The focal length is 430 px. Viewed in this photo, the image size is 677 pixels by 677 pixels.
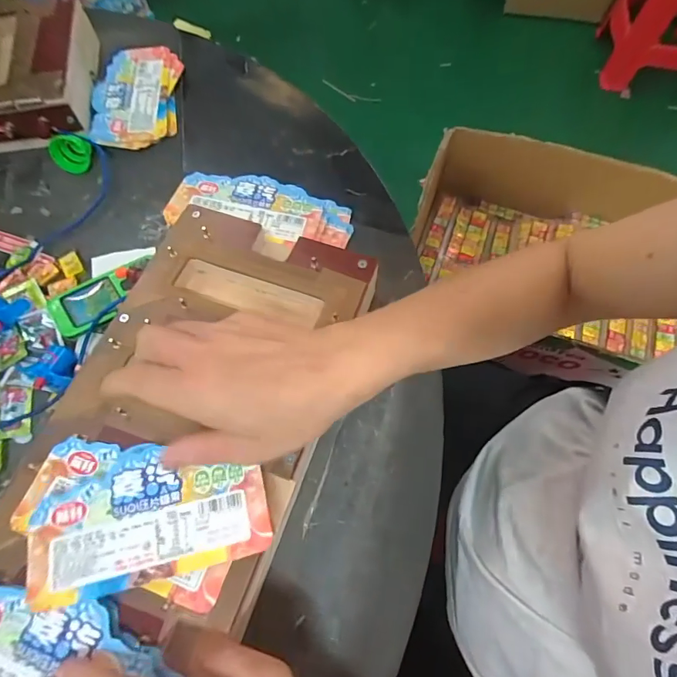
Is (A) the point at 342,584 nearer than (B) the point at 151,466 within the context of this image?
No

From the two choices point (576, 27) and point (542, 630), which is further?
point (576, 27)

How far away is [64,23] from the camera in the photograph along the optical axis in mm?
513

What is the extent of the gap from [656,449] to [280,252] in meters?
0.312

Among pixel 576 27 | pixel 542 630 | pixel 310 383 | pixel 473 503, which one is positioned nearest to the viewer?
pixel 310 383

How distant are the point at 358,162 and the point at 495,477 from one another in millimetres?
360

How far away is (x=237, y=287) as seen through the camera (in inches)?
15.03

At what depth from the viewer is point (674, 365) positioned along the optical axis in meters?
0.246

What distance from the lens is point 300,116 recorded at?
1.708 feet

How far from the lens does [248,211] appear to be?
44.2 centimetres

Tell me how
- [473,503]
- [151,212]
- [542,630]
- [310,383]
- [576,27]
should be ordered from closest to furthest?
[310,383], [542,630], [473,503], [151,212], [576,27]

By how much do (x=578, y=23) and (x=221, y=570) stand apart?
2455mm

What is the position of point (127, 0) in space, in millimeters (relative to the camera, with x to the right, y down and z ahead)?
(-691, -1109, 1425)

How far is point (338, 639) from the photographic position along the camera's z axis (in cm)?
30.4

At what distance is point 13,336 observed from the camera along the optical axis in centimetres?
39.9

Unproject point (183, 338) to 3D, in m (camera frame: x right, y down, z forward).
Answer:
(-0.092, 0.000, 0.258)

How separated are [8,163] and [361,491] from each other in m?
0.529

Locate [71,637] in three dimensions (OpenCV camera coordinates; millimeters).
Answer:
(-154, 173, 251)

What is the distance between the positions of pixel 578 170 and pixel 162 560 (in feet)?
2.861

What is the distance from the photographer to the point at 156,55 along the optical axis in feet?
1.813

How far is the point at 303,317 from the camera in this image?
0.358 meters

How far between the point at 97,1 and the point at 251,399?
1757 mm

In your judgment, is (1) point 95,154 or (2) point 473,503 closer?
(2) point 473,503
